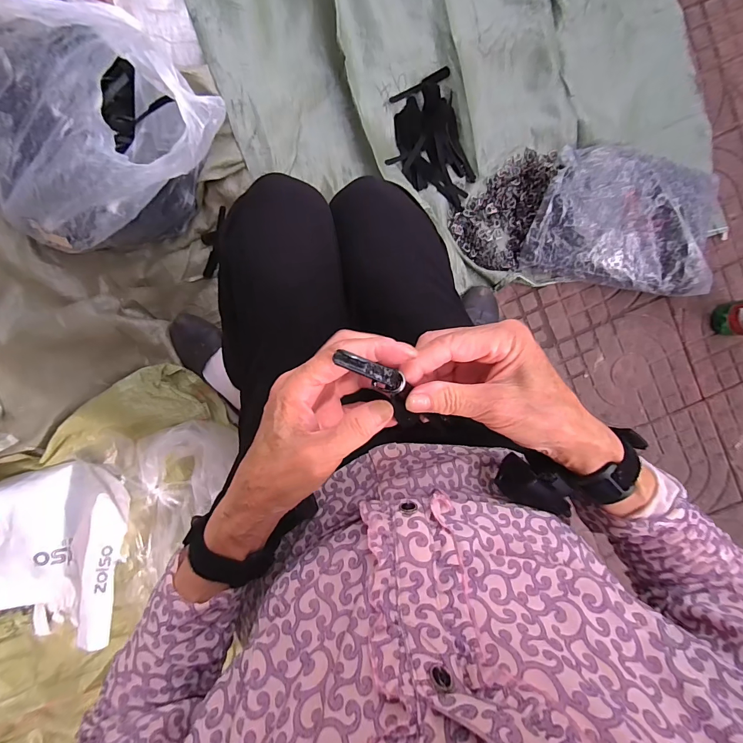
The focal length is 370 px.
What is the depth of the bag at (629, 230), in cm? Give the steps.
Endpoints: (532, 223), (713, 223)
Real size ~ 34.9 cm
Apparent size = 713 - 532 = 181 px
Distance from the camera = focal length * real size / apparent size = 370 * 34.9 / 181 = 71.3 cm
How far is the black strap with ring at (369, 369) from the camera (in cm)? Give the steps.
Endpoints: (332, 358), (406, 385)
Real size ~ 4.9 cm
Apparent size = sqrt((406 - 332)**2 + (385 - 358)**2) = 79 px
Distance from the camera = focal length * real size / apparent size = 370 * 4.9 / 79 = 22.9 cm
